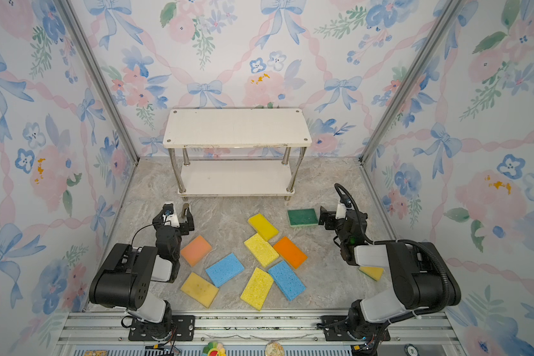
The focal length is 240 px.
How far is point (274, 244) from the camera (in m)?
0.921
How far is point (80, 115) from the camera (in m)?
0.839
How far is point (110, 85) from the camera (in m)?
0.957
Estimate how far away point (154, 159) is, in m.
1.243
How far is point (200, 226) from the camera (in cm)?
99.2
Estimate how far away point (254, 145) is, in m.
0.799
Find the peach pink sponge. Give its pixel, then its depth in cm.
(194, 252), 90.3 cm
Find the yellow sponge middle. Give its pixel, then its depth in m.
(263, 251), 0.907 m
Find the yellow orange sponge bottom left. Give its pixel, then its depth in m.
(203, 291), 0.813 m
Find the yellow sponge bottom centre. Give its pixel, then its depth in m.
(258, 288), 0.822 m
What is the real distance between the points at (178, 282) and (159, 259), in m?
0.281
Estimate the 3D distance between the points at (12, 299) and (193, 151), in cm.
85.2
